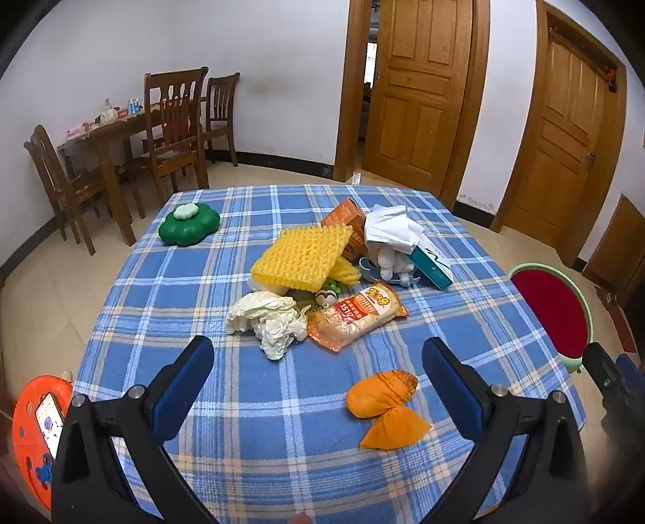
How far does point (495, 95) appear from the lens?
101.4 centimetres

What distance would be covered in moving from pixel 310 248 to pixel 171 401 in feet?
0.60

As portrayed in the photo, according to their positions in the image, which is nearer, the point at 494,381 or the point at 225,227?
the point at 494,381

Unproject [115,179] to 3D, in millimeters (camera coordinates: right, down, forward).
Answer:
(-1076, -460, 915)

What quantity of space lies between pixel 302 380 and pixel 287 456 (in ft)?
0.22

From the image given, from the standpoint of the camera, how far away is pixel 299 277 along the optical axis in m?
0.20

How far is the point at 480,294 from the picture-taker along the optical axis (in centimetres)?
27.3

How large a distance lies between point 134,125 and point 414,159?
2006 mm

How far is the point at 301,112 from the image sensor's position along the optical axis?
1692 mm

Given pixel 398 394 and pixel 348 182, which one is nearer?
pixel 398 394

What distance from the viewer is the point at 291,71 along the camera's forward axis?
4.855ft

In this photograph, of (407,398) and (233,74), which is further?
(233,74)

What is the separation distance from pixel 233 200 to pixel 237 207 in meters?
0.03

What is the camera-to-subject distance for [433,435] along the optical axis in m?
0.15

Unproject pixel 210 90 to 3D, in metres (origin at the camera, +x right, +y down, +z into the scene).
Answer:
(-1.036, -1.669, 1.740)

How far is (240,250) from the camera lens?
0.31m

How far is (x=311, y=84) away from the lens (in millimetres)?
1508

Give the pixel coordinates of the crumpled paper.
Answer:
(268, 319)
